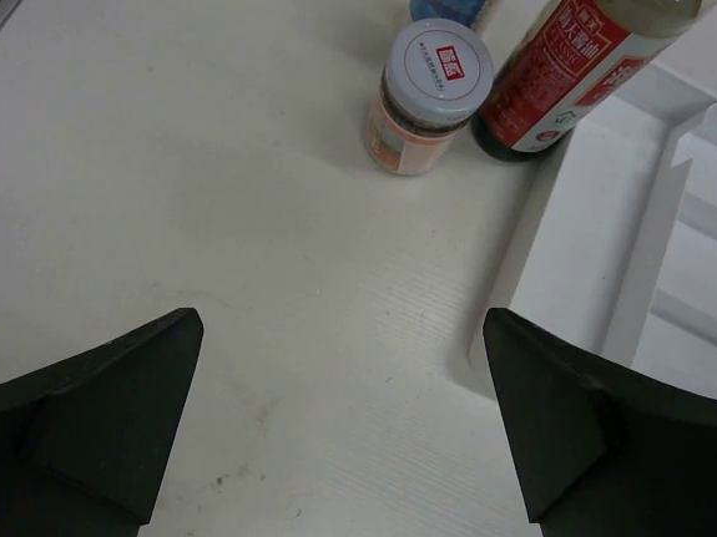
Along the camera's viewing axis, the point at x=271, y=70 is 360 mm out.
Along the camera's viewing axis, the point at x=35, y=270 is 309 mm out.
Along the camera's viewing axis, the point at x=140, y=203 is 327 mm out.
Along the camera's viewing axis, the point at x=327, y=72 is 366 mm out.
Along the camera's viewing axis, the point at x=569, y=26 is 245 mm out.
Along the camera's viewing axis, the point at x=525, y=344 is 116 mm out.
